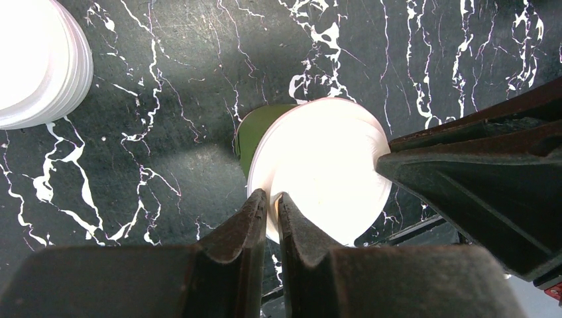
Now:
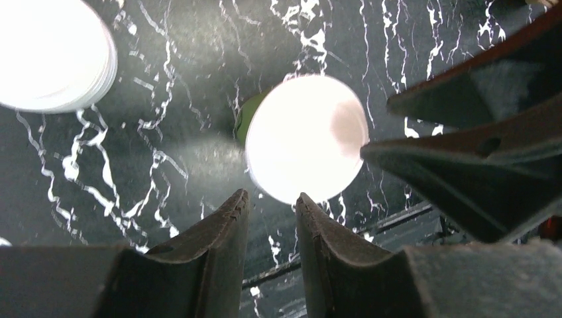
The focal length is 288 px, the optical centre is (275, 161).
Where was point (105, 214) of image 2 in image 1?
[87, 238]
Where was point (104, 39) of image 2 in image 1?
[71, 39]
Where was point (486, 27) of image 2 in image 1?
[523, 17]
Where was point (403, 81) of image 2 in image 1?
[426, 81]
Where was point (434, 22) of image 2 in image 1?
[465, 12]
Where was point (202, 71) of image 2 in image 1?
[195, 74]
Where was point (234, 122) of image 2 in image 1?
[233, 131]
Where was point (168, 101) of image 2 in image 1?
[156, 109]
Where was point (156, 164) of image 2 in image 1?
[143, 181]
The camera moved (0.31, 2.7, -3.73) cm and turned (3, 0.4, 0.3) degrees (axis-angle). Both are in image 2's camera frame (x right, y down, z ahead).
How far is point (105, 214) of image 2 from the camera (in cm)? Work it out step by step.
Match in image 1: (87, 238)
Lens distortion: small
With the camera's turn undone = (87, 238) rotated by (-3, -0.4, -0.3) degrees = (82, 256)
Disparity in y = 256 - 214 = 42 px
Pixels from centre = 256 - 161 = 95 px
Depth = (focal length * move down - pixels from centre * move ahead) / disparity = (288 * 2.7 - 95 * (-3.73)) / 42 = (777.6 - (-354.35)) / 42 = 1131.95 / 42 = 27.0 cm
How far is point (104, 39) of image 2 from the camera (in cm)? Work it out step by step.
Match in image 1: (71, 39)
Lens distortion: small
With the camera's turn undone = (71, 39) rotated by (-3, -0.4, -0.3) degrees = (72, 57)
Disparity in x = 72 - 104 = -32 px
Pixels from centre = 72 - 275 = -203 px
Depth = (focal length * move right - pixels from centre * move ahead) / disparity = (288 * 0.31 - (-203) * (-3.73)) / (-32) = (89.28 - 757.19) / (-32) = -667.91 / (-32) = 20.9 cm
